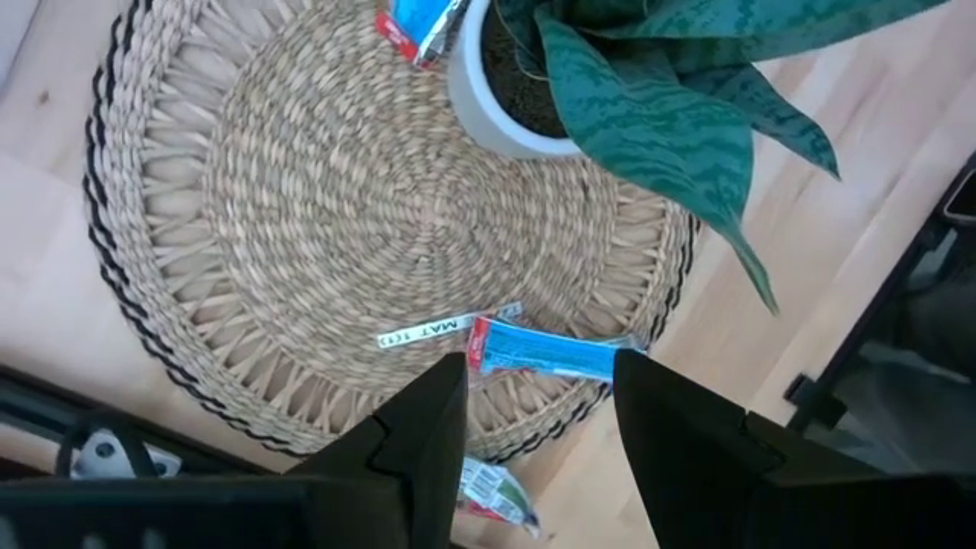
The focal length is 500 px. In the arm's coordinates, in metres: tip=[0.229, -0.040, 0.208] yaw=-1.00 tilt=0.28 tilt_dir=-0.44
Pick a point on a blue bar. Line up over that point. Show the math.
Blue bar: pixel (551, 354)
Where the gripper would land: (429, 245)
Offset right in the picture: about 0.071 m
Offset up in the picture: about -0.068 m
Picture right, in the arm's axes = (cos(yaw), sin(yaw)) = (cos(-1.00), sin(-1.00)) = (0.540, -0.841)
Picture up, in the arm's axes = (-sin(yaw), cos(yaw)) = (0.841, 0.540)
Move = offset right * picture right + offset up * picture up = 0.071 * (0.540, -0.841) + (-0.068) * (0.841, 0.540) = (-0.019, -0.096) m
New position = tip + move = (0.229, -0.040) + (-0.019, -0.096) = (0.210, -0.136) m
Length of the move = sqrt((-0.019)^2 + (-0.096)^2) = 0.098 m
Lined up before the move (within 0.02 m)? 0.098 >= 0.02, so no
